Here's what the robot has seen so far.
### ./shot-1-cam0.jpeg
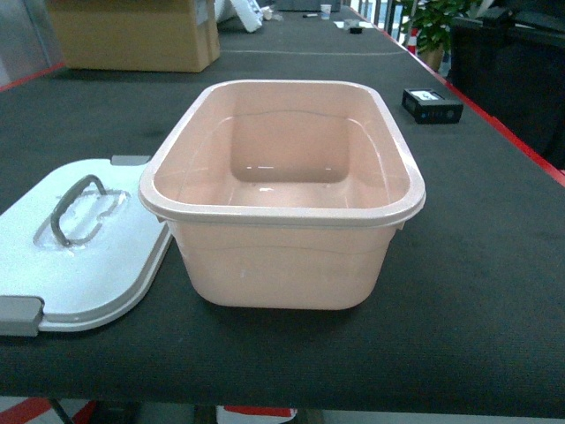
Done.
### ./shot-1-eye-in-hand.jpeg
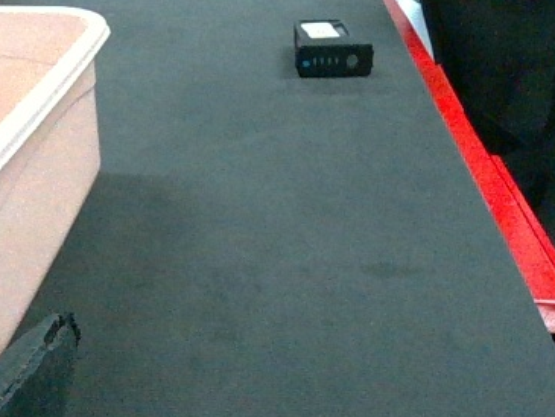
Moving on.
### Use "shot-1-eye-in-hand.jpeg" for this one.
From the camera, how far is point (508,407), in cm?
35.8 centimeters

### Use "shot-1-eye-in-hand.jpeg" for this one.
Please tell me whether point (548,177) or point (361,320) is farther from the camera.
point (548,177)

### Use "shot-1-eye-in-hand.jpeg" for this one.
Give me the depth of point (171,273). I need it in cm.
45.2 centimeters

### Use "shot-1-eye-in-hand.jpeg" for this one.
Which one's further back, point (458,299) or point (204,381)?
point (458,299)

